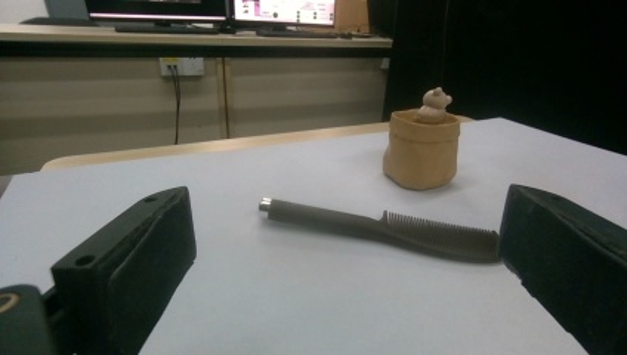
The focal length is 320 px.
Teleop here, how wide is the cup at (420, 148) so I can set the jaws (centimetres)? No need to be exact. around 8 centimetres
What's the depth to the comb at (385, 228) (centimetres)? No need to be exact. around 28 centimetres
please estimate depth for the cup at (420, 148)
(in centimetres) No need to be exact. around 34 centimetres
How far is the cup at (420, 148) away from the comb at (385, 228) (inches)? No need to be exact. around 4 inches
